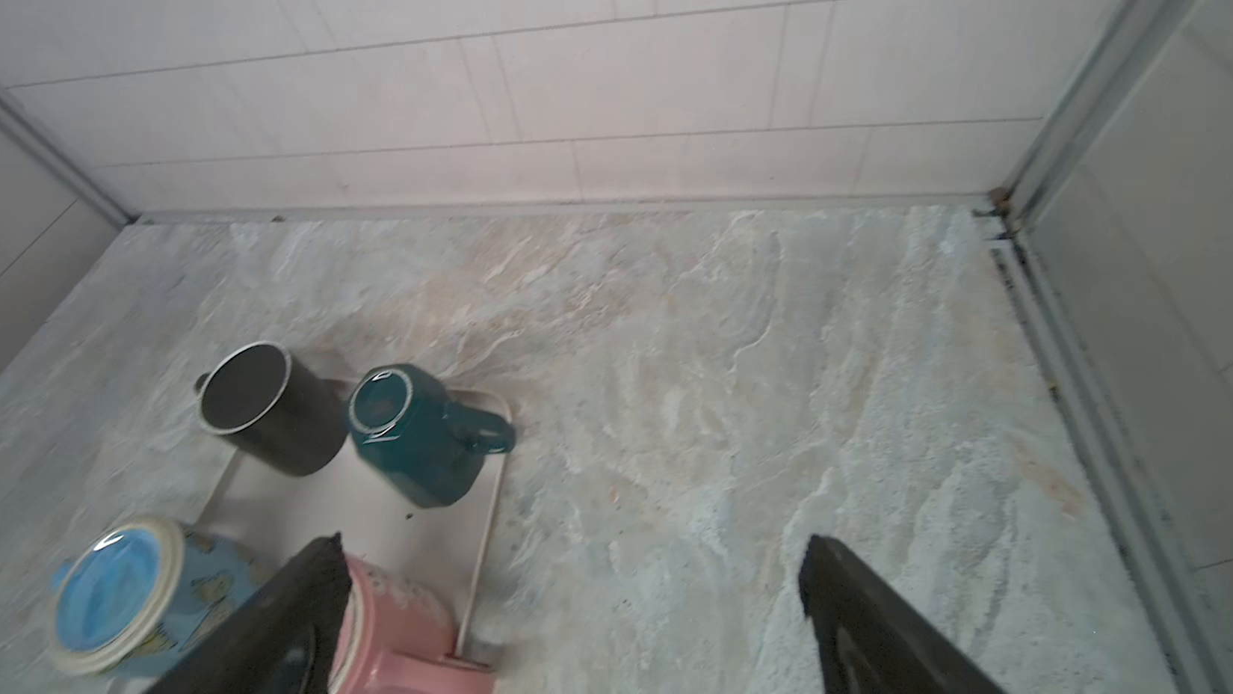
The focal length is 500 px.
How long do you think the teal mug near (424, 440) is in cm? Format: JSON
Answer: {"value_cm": 12.4}
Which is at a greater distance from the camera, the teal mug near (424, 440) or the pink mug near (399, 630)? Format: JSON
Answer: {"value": "teal mug"}
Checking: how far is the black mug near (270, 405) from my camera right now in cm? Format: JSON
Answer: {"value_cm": 40.3}
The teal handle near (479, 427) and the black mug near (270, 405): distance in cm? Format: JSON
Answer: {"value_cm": 16.8}
